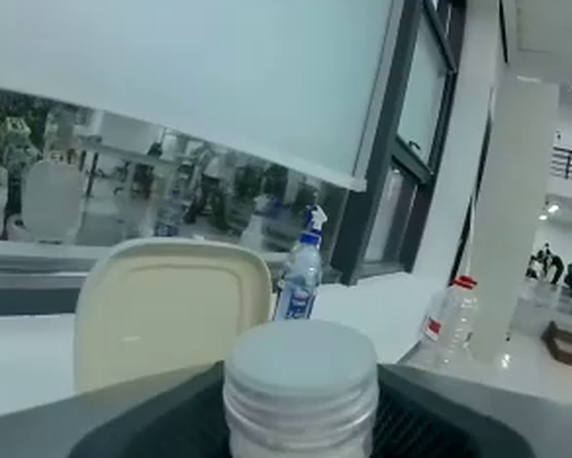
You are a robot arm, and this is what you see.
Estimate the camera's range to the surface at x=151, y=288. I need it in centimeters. 23.1 centimeters
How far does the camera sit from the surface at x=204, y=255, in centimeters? 25.7 centimeters
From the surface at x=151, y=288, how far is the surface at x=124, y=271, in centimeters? 3.0 centimeters
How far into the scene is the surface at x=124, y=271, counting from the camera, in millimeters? 210 millimeters
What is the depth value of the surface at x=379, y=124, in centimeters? 117.0 centimeters
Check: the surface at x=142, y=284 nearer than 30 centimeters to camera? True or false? True
